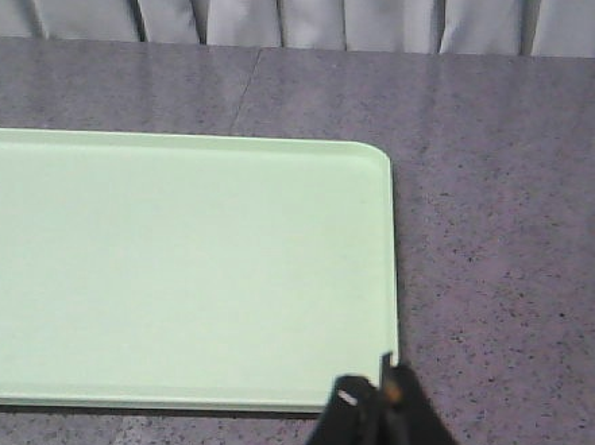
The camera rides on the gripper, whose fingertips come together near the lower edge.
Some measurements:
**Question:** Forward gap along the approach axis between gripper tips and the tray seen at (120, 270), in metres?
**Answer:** 0.277

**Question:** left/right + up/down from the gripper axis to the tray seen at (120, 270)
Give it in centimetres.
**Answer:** left 15.4 and down 8.9

